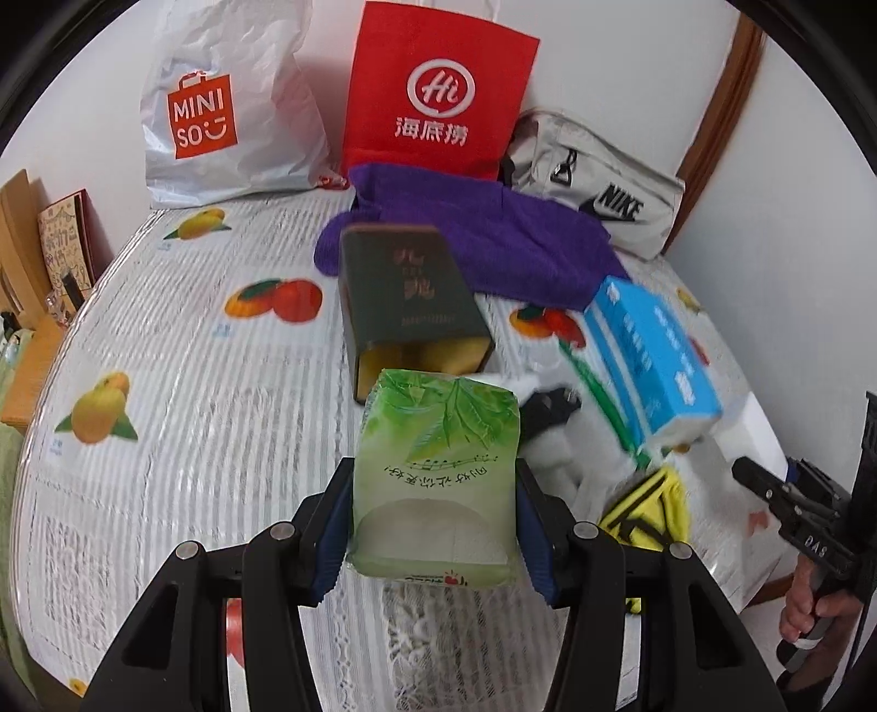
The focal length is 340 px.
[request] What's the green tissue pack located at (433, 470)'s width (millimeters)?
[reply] 51
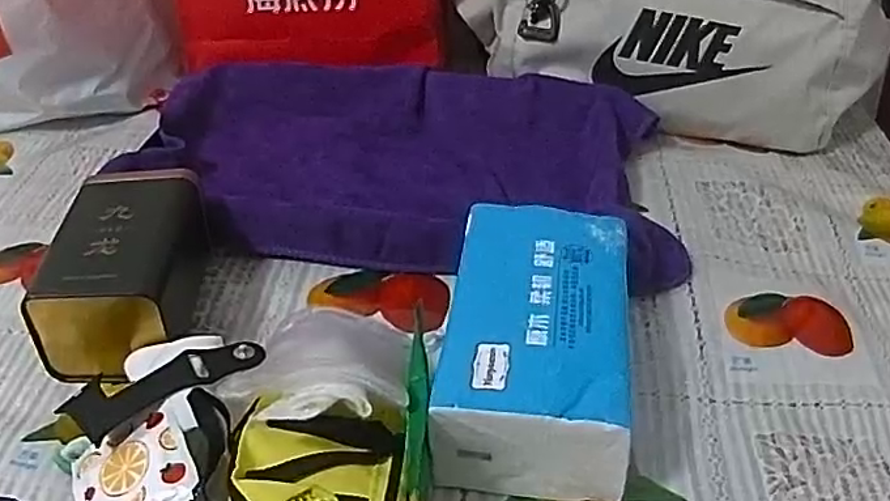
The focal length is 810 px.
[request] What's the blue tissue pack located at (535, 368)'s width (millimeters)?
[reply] 85
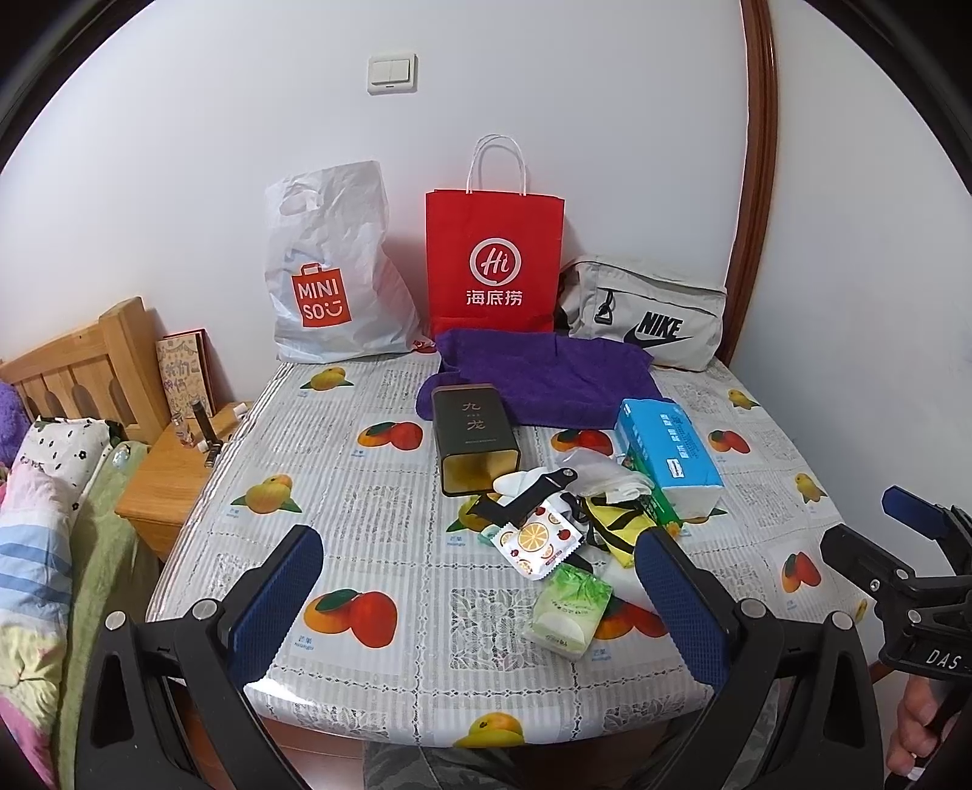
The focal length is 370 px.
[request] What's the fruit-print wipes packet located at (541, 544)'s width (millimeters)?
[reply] 65
